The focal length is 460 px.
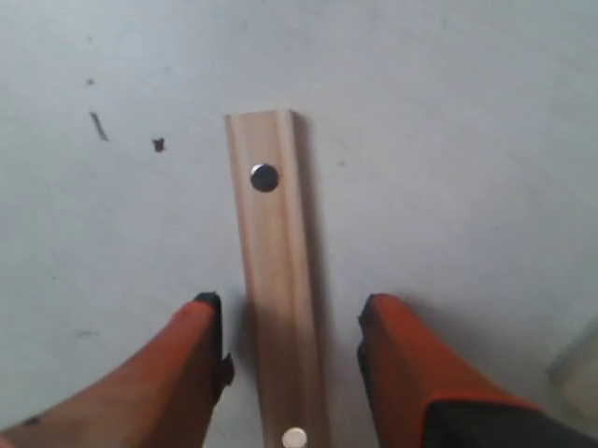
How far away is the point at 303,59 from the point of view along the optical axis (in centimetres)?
11.7

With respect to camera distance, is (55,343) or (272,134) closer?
(272,134)

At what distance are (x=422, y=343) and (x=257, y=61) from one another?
0.078 m

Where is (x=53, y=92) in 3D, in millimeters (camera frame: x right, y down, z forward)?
(-66, -30, 126)

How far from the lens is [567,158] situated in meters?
0.115

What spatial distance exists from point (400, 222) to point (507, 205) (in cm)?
2.7

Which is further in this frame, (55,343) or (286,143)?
(55,343)

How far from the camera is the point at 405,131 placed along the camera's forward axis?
0.116 metres

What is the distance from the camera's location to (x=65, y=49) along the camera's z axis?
12.5 centimetres

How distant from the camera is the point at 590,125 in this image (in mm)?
113

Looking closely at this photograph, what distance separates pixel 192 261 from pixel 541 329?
0.093 metres

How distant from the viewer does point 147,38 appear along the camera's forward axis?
0.122 metres

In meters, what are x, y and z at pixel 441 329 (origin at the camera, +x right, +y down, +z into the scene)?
(0.038, 0.032, 0.121)

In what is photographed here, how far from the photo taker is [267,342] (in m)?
0.119

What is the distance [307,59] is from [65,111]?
67mm

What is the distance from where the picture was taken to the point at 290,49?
117 millimetres

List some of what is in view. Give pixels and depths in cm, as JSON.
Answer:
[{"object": "loose stick", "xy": [269, 212], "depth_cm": 11.5}]
